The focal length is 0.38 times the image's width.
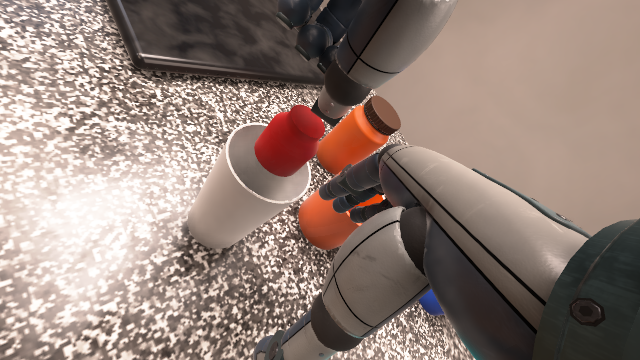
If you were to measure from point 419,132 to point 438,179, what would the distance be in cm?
101.1

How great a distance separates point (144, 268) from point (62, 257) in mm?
59

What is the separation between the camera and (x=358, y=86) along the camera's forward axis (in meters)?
0.107

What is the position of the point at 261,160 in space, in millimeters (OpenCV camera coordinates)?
(-43, -14, 189)

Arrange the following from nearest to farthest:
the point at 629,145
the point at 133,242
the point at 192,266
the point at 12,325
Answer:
the point at 12,325
the point at 133,242
the point at 192,266
the point at 629,145

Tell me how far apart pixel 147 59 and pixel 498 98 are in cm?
93.9

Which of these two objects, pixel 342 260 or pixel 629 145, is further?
pixel 629 145

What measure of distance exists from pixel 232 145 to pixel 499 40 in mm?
937

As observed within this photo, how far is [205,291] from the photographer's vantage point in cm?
26.5

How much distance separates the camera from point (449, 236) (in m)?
0.066

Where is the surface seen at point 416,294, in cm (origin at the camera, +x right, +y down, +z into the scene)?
(3.0, 3.5, 8.0)

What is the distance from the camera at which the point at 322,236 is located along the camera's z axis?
0.346 m

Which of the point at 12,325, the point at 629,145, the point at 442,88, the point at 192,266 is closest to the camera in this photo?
the point at 12,325

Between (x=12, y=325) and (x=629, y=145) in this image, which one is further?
(x=629, y=145)

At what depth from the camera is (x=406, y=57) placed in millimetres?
96

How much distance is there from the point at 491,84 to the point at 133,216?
0.994 meters

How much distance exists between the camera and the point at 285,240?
13.72 inches

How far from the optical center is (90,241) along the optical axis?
0.230 meters

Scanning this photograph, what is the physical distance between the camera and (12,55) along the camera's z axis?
261mm

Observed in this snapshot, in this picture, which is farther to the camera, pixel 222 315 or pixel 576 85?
pixel 576 85

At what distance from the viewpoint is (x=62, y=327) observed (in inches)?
7.75

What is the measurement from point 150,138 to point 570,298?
0.362 metres

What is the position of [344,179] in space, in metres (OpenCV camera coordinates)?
(0.016, 0.000, 0.164)
